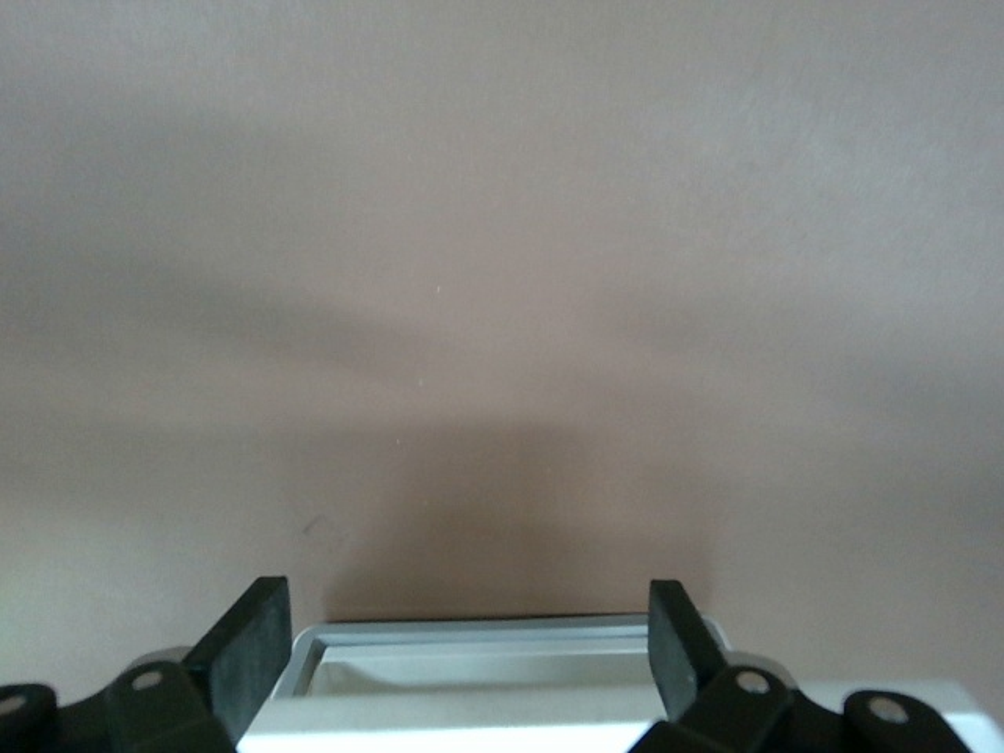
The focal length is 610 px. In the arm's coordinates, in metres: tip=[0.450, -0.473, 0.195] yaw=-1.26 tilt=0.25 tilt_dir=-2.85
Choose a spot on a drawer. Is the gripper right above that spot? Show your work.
Drawer: at (502, 629)
Where the gripper would land: (489, 373)
Error right in the picture ~ 0.003 m
Error up in the picture ~ -0.181 m
Picture right, in the arm's axes = (cos(yaw), sin(yaw)) = (cos(-1.26), sin(-1.26)) = (0.306, -0.952)
Picture up, in the arm's axes = (-sin(yaw), cos(yaw)) = (0.952, 0.306)
Move = error right * picture right + error up * picture up = 0.003 * (0.306, -0.952) + (-0.181) * (0.952, 0.306) = (-0.171, -0.058) m
Goal = tip + move = (0.450, -0.473) + (-0.171, -0.058) = (0.279, -0.531) m
Distance to move = sqrt((-0.171)**2 + (-0.058)**2) = 0.181 m
Lined up (within 0.02 m)? 0.181 >= 0.02, so no
